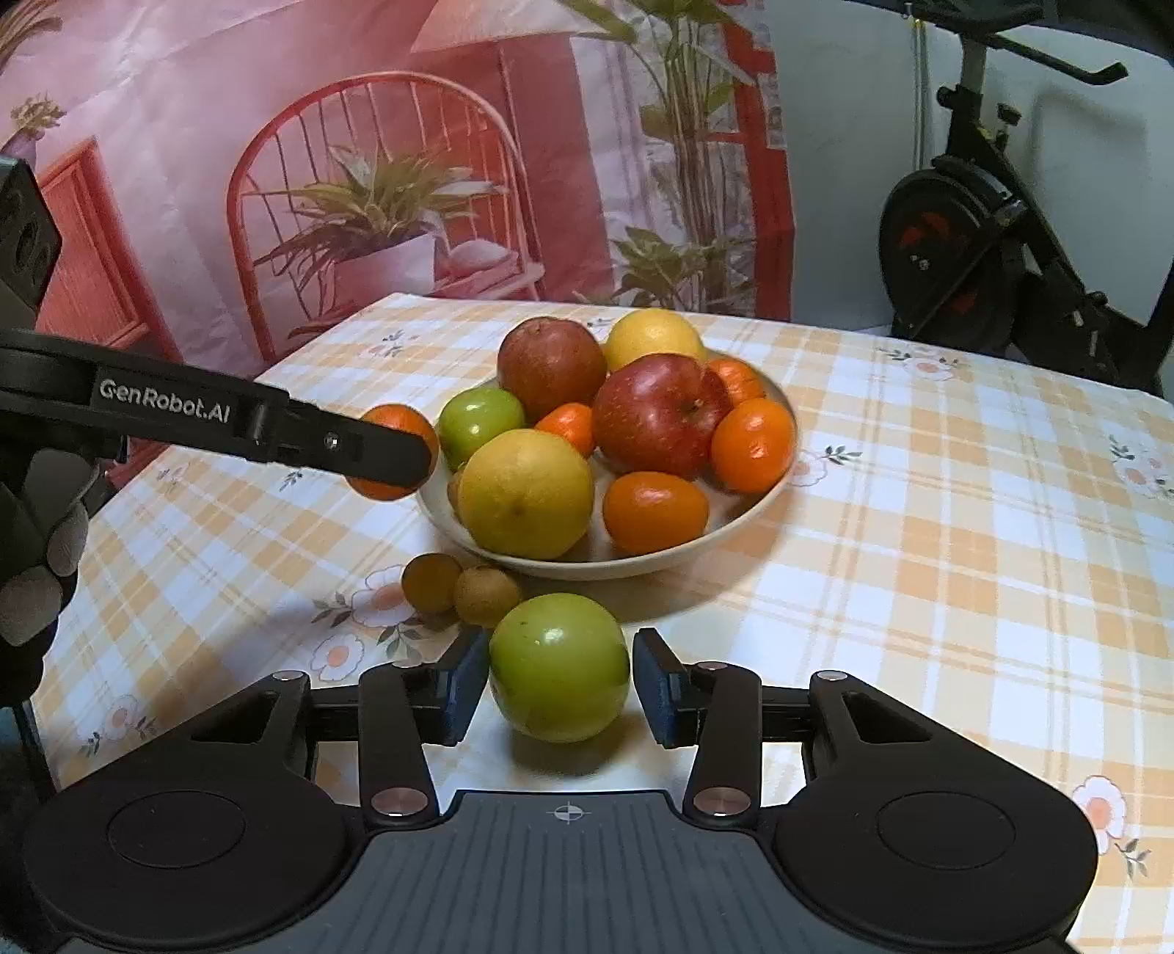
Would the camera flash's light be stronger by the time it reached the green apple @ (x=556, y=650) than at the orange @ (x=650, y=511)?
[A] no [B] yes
B

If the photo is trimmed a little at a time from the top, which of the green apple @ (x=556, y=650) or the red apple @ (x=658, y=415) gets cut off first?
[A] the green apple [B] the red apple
B

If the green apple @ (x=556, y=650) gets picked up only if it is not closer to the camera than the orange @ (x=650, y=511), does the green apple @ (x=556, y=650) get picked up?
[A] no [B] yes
A

